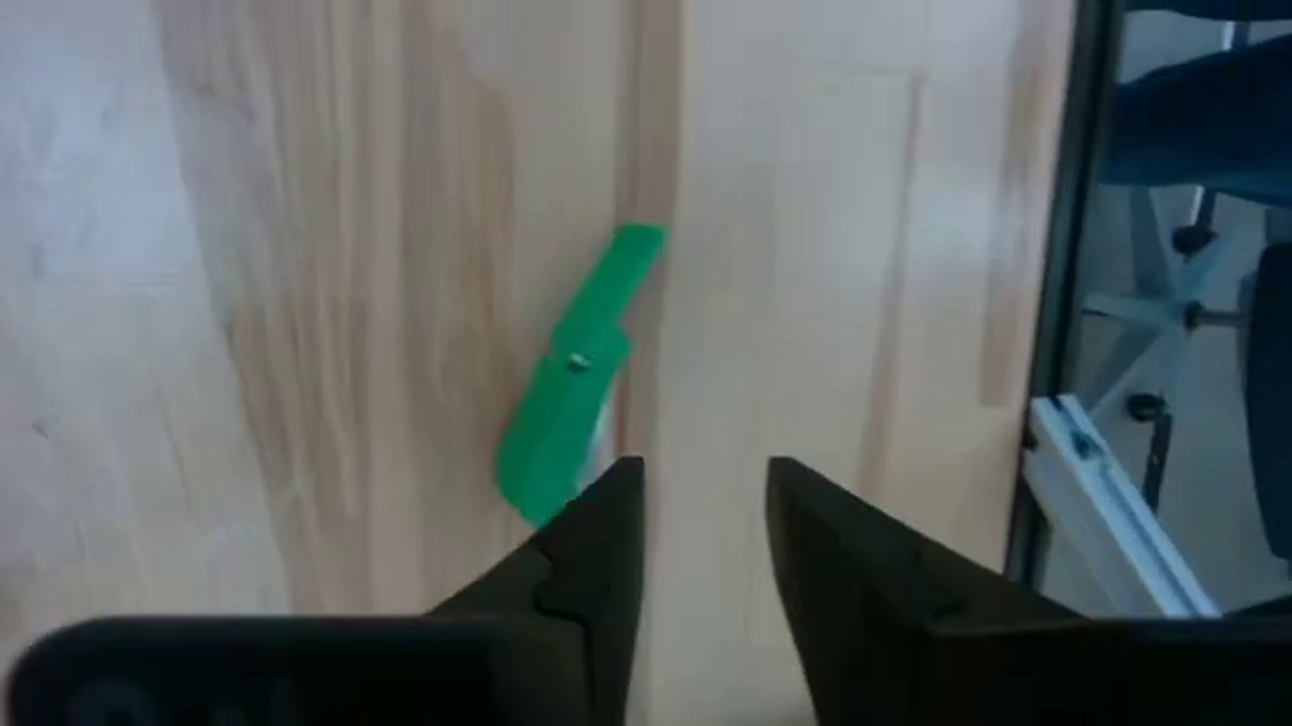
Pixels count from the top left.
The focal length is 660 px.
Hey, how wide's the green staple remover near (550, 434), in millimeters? 17 mm.
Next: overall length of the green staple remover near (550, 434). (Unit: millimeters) 72 mm.
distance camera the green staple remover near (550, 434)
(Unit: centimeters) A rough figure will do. 15 cm.
